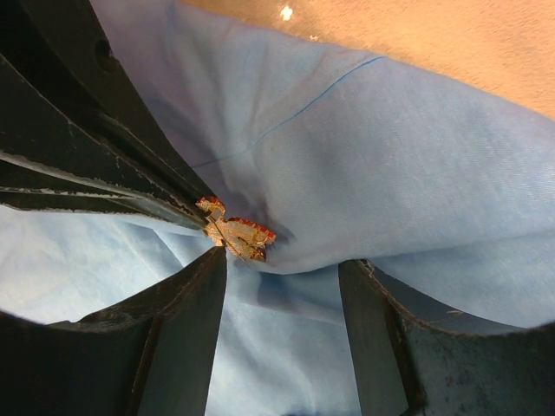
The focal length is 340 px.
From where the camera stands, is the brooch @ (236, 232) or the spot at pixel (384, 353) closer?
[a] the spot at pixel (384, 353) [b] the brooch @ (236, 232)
[a]
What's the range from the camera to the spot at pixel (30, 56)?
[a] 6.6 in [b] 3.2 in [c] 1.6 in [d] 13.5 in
[b]
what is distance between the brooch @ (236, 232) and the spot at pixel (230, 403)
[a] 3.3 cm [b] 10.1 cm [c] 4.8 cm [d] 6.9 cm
[b]
